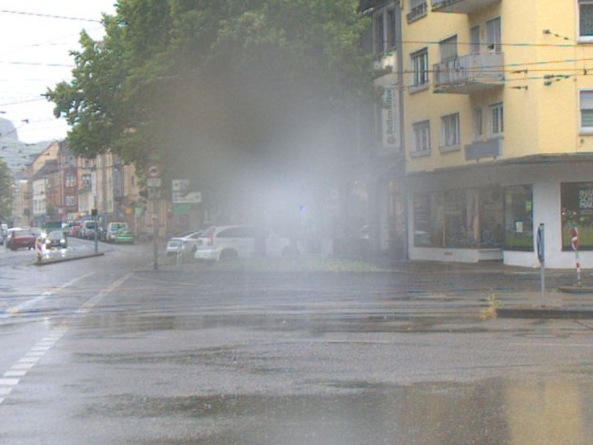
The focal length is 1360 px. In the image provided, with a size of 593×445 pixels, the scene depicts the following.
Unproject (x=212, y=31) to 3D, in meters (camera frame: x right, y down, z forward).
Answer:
(-3.04, -6.58, 49.12)

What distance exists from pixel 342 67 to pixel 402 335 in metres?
33.8

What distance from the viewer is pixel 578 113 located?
144 feet

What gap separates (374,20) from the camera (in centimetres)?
6201

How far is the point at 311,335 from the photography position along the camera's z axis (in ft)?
64.3

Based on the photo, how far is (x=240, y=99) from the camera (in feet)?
167

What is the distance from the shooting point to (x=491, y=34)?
158ft

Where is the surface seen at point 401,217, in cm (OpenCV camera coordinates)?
(494, -20, 6502)

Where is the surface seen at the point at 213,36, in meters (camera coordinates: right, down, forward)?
(-3.16, -6.68, 51.42)

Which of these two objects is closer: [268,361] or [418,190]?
[268,361]

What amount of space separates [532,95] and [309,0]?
8.69 metres

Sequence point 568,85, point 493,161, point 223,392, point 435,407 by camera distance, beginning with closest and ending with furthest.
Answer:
point 435,407 < point 223,392 < point 568,85 < point 493,161

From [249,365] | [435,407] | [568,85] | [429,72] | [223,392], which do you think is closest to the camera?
[435,407]

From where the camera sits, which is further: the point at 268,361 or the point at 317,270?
the point at 317,270

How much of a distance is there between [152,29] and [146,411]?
50526mm

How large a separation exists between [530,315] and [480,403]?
1072 centimetres

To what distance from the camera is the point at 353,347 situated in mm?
17510

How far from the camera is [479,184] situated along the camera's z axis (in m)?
49.2

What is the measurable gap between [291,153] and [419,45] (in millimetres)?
8218

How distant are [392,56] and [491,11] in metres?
12.2

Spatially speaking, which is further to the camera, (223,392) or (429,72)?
(429,72)

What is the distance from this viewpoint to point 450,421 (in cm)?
1140

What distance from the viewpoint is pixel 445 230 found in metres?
53.0
